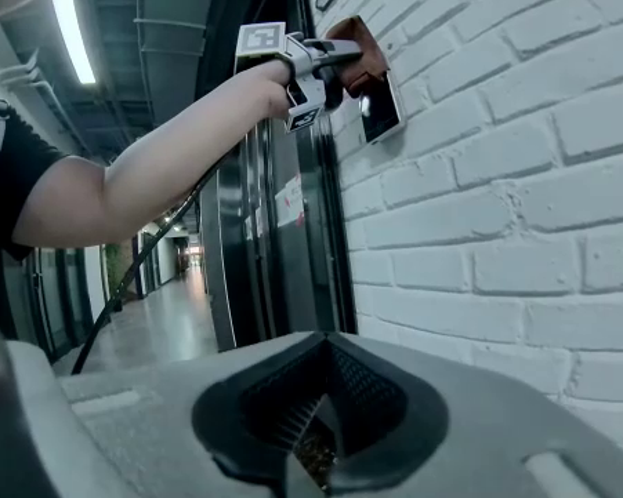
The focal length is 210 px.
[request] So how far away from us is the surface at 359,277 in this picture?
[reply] The depth is 40.2 centimetres.
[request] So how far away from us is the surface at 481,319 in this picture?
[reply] The depth is 20.9 centimetres.
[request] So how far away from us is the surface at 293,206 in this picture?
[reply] The depth is 103.6 centimetres.
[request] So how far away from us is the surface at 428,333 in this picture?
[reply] The depth is 27.9 centimetres.
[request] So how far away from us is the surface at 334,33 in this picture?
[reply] The depth is 23.4 centimetres.
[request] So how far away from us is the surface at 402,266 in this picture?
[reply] The depth is 31.0 centimetres.
